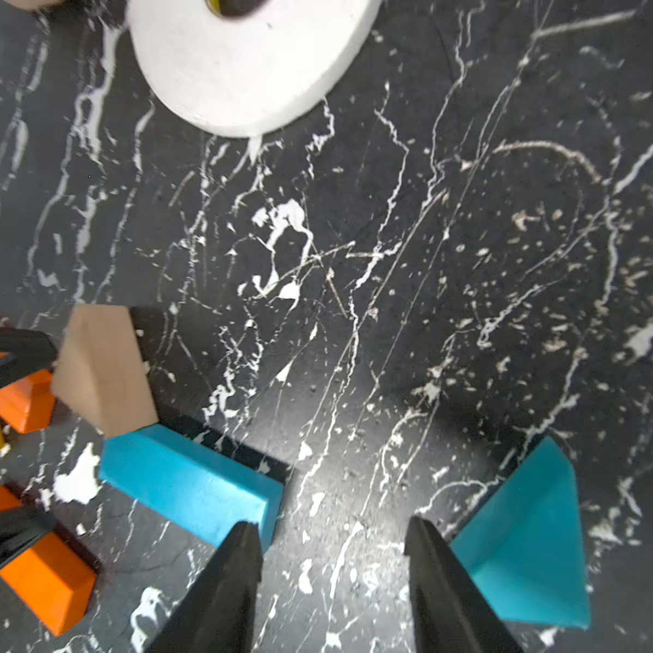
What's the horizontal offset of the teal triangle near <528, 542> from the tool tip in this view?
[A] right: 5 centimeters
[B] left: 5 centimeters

[A]

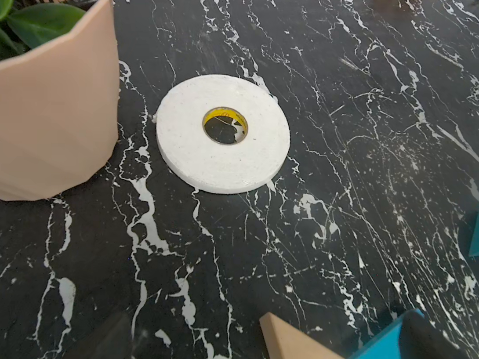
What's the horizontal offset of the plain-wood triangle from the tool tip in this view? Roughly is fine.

Right: 2 centimeters

